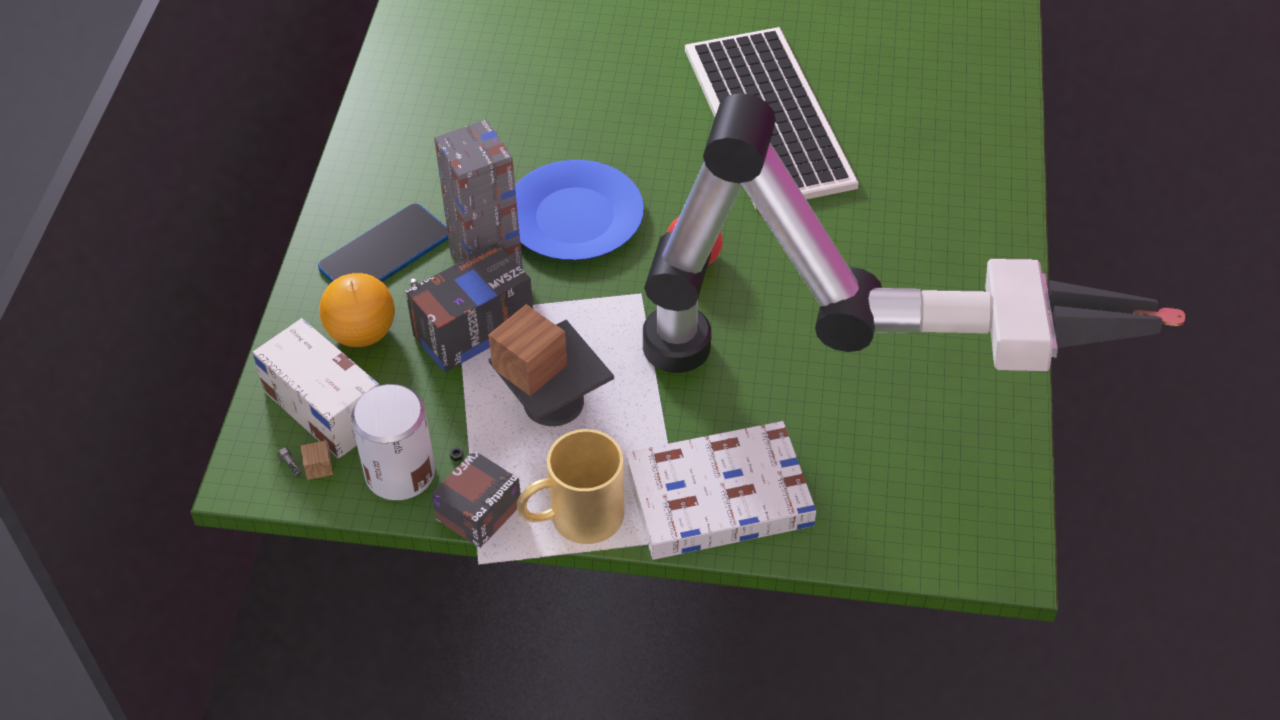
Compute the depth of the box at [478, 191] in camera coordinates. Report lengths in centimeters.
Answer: Depth: 178 cm.
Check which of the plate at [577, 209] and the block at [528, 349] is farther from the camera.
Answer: The plate is farther.
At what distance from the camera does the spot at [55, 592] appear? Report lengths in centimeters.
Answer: About 187 cm from the camera.
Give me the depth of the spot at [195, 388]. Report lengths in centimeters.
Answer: Its depth is about 224 cm.
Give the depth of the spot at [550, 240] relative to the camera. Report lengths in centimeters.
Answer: I'd estimate 194 cm.
